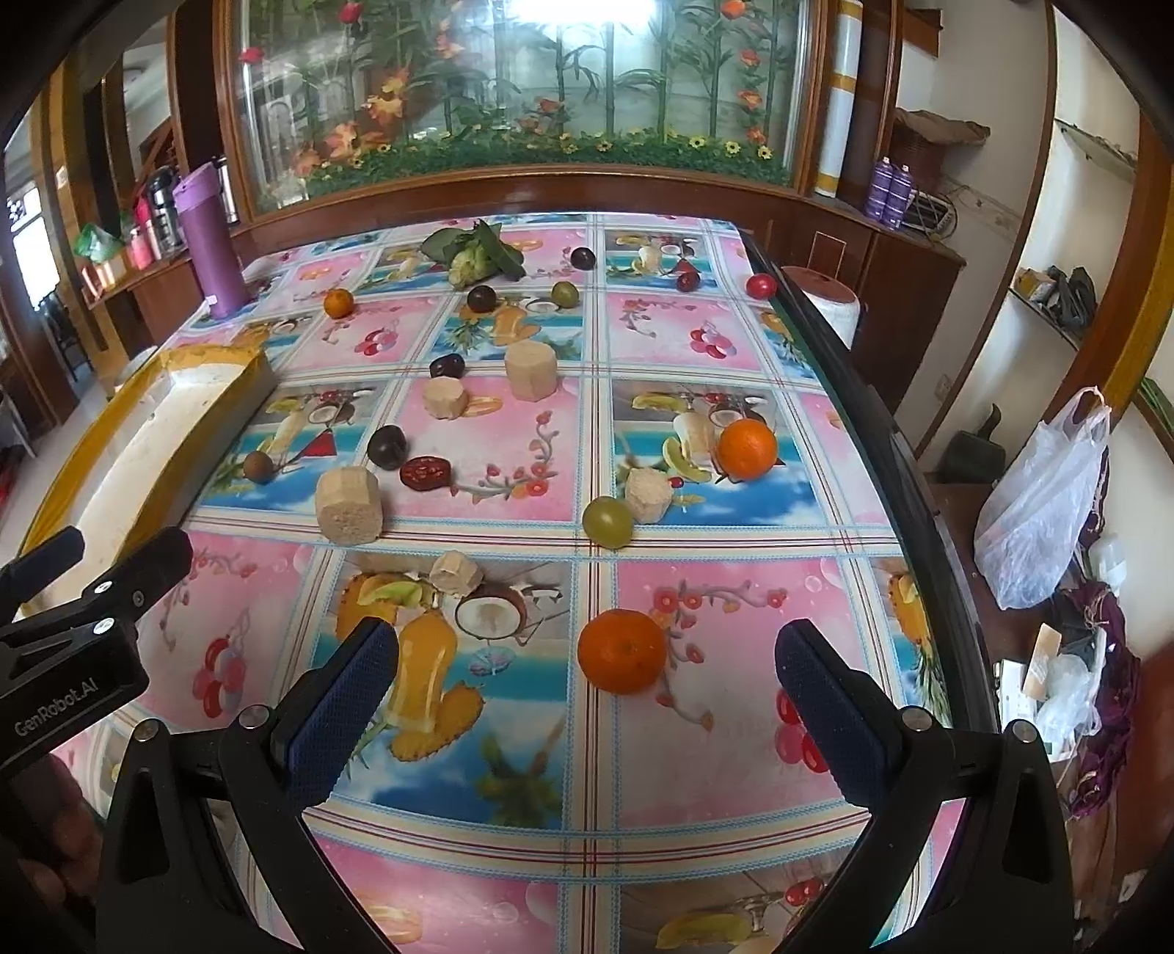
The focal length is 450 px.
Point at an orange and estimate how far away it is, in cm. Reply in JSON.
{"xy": [622, 650], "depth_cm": 16.2}
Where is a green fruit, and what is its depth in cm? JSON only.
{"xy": [607, 520], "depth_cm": 21.4}
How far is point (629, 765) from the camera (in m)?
0.154
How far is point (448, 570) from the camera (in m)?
0.191
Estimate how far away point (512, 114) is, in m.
0.950
